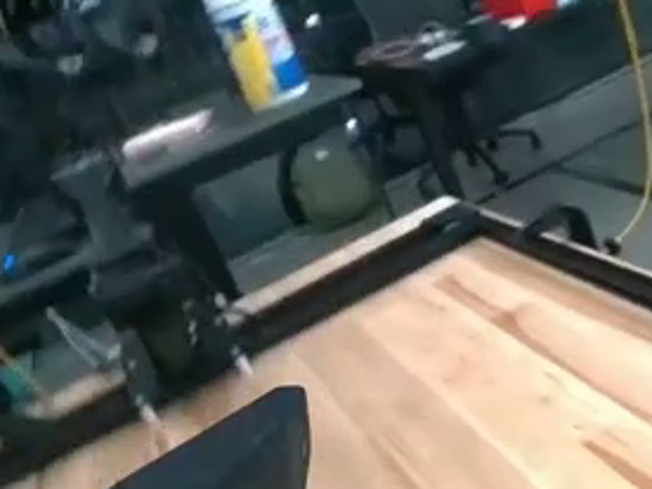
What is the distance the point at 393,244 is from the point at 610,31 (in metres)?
3.42

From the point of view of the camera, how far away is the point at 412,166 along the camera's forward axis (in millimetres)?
3752

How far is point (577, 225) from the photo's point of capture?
2.586 ft

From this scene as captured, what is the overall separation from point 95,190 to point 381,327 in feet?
1.17

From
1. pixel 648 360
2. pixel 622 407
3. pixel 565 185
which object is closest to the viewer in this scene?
pixel 622 407

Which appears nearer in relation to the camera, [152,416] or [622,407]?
[622,407]

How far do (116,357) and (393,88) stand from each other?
2011 millimetres

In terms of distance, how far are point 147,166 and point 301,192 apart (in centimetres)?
232.8

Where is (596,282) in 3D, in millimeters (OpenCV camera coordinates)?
(252, 35, 686)

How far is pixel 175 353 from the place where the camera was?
841mm

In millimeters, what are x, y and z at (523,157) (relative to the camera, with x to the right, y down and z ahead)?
(948, -418, 3600)

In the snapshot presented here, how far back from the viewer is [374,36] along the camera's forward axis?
3465 millimetres

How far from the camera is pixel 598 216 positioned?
9.288 ft

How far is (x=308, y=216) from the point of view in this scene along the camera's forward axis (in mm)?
3648

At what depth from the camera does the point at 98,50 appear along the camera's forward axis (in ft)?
2.14

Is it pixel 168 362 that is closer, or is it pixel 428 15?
pixel 168 362

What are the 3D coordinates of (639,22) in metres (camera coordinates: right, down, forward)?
(1.654, -1.179, 3.903)

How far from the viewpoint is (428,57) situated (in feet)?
8.32

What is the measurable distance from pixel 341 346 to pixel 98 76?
33.5cm

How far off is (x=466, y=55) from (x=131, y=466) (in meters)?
2.01

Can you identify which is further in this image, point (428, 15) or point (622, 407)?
point (428, 15)

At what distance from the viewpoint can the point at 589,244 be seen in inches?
30.79

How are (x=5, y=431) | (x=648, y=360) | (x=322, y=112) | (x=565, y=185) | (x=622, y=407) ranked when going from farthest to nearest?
(x=565, y=185), (x=322, y=112), (x=5, y=431), (x=648, y=360), (x=622, y=407)
